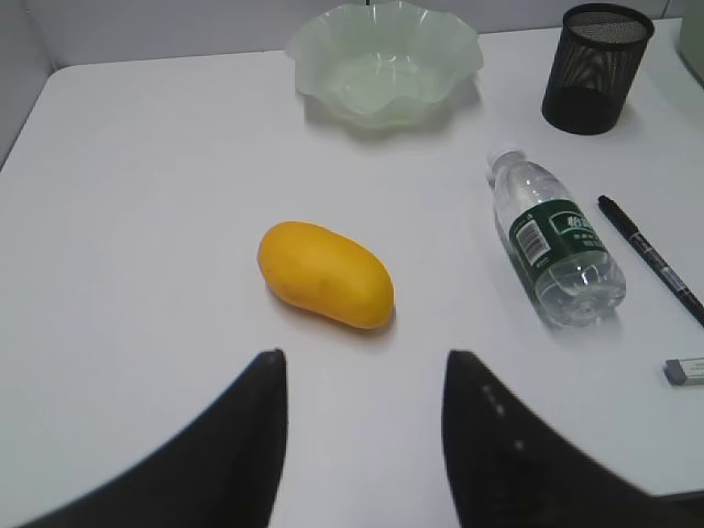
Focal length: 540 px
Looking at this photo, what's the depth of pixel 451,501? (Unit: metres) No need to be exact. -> It's 0.33 metres away.
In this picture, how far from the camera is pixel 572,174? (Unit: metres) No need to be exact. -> I'd say 0.52 metres.
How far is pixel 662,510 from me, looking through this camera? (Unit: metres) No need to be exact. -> 0.06 metres from the camera.
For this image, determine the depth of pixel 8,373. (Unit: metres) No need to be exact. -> Its depth is about 0.39 metres.
